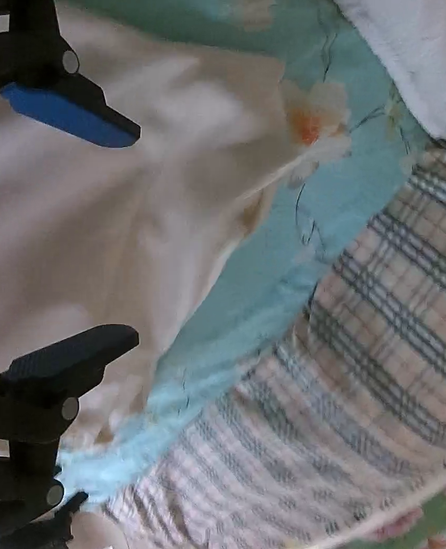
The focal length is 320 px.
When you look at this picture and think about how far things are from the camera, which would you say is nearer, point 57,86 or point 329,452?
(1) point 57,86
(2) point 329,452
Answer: 1
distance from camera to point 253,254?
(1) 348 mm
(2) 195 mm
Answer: 1
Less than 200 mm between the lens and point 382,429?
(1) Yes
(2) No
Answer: 2
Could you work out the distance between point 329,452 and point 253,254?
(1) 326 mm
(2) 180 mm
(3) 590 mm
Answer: 1
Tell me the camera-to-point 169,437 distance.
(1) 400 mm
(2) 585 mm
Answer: 2
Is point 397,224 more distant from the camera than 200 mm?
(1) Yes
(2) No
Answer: 1
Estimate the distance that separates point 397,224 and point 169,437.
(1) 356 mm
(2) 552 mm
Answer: 2
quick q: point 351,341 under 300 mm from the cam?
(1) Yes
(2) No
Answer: 2
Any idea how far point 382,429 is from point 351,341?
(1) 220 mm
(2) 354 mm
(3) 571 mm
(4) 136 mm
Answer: 4
